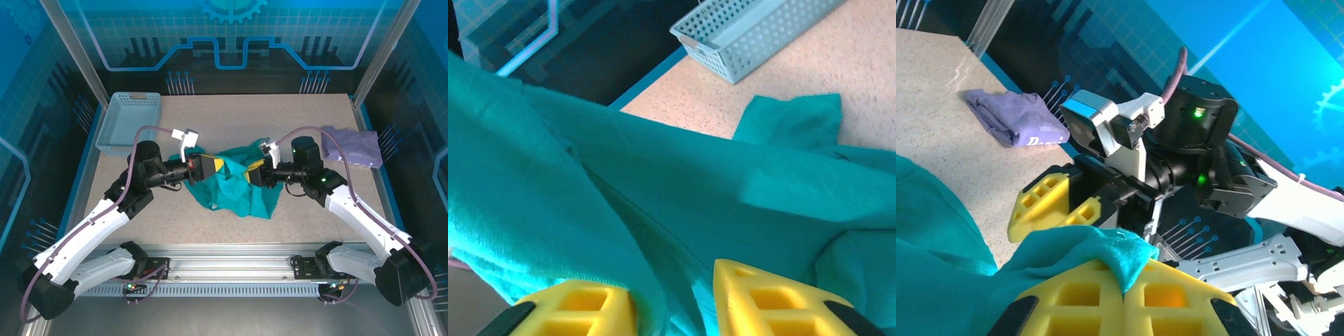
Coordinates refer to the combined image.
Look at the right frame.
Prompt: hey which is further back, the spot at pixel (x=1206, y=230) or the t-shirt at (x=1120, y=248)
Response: spot at pixel (x=1206, y=230)

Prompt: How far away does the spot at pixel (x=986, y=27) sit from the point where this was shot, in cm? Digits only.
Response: 76.3

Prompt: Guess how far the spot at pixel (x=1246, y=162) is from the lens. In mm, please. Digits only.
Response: 313

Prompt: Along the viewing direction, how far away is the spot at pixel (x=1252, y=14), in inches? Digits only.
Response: 22.8

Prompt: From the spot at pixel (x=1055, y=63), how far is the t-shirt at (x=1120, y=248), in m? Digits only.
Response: 0.767

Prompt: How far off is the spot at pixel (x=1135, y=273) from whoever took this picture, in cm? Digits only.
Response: 7.3

